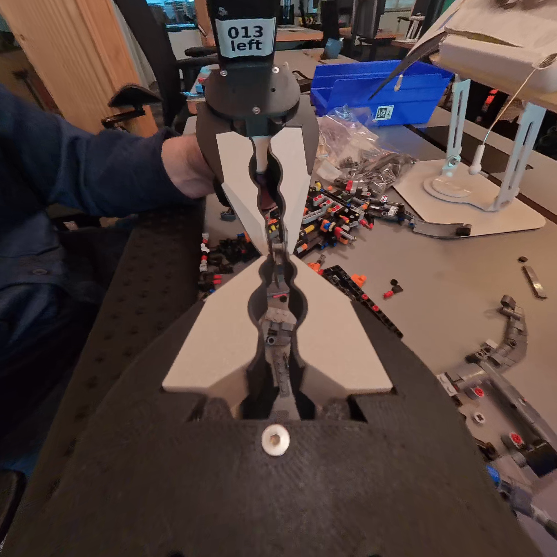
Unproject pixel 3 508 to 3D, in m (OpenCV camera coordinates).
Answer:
(-0.263, 0.220, 0.223)

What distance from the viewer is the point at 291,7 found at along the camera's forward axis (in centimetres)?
456.3

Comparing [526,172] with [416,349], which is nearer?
[416,349]

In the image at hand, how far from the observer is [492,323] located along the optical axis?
235 mm

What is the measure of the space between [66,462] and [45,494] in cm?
1.6

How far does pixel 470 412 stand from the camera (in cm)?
18.5

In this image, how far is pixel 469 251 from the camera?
0.304m

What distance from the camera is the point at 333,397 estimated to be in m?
0.066

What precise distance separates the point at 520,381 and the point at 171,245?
1.245 feet

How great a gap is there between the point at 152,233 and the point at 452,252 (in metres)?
0.398

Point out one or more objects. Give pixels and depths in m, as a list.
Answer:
- white stand [467, 193]: 0.373 m

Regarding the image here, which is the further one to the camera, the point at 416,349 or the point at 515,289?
the point at 515,289

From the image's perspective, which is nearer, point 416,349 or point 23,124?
point 416,349

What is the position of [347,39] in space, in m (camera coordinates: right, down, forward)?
(1.017, -3.549, 3.463)

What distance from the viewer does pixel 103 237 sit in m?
0.455

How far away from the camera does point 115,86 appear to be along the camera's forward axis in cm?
58.4

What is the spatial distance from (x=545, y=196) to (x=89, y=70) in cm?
97.3

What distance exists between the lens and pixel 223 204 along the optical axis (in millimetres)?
204
